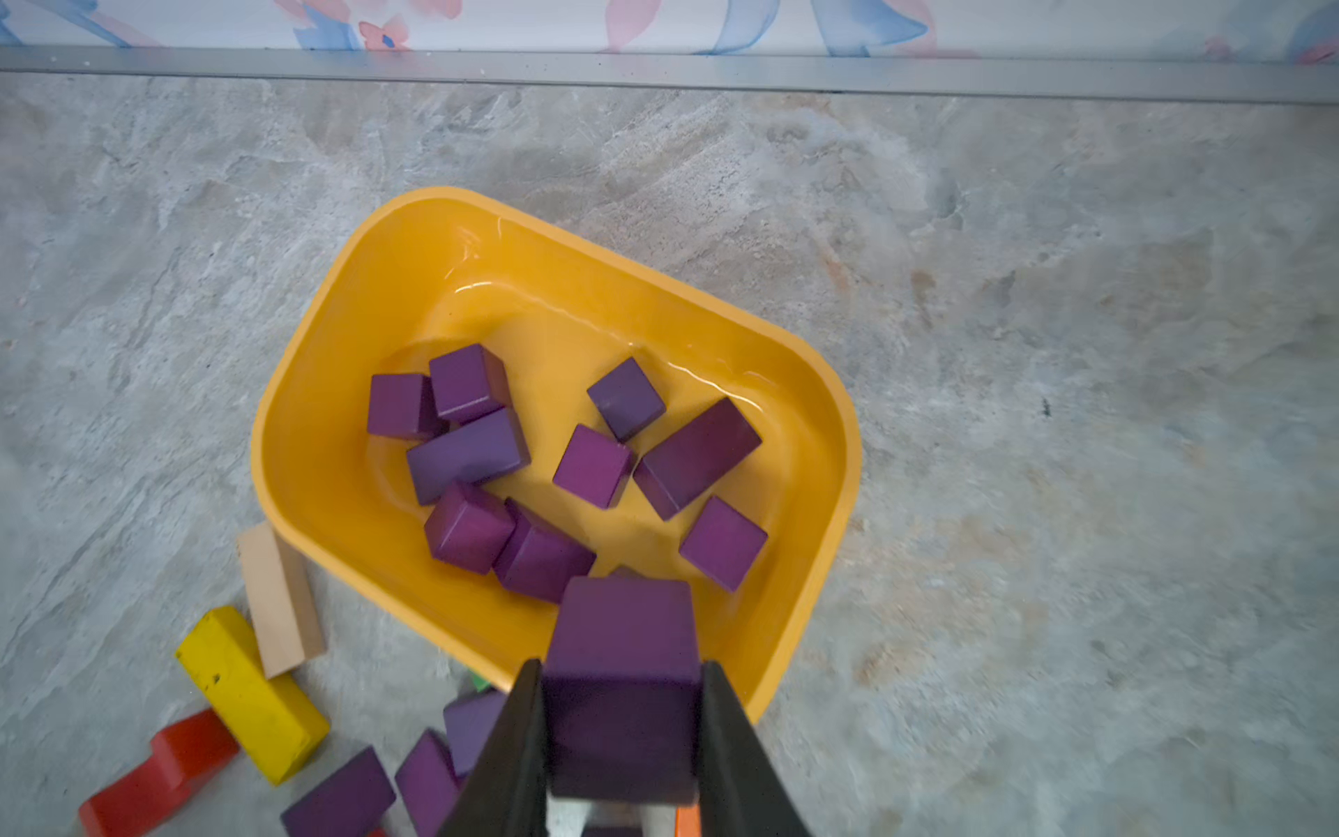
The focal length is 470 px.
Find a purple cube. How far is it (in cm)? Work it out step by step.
Pixel: (708, 446)
Edges: (645, 495), (745, 418)
Apparent size = sqrt((745 - 645)**2 + (495 - 418)**2) = 126 px
Real size ~ 5.6 cm
Distance from the camera = focal length * real size / apparent size = 470 * 5.6 / 126 = 20.9 cm
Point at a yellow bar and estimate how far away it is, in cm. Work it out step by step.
Pixel: (276, 725)
Edges: (196, 624), (305, 760)
Apparent size = sqrt((305 - 196)**2 + (760 - 624)**2) = 174 px
Real size ~ 8.4 cm
Distance from the camera = focal length * real size / apparent size = 470 * 8.4 / 174 = 22.7 cm
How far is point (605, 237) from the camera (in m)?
0.261
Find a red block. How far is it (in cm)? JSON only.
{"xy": [192, 748], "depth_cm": 22.3}
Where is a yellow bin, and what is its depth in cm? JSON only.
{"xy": [453, 271], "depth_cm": 25.2}
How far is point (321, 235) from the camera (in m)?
0.283
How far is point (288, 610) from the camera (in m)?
0.234
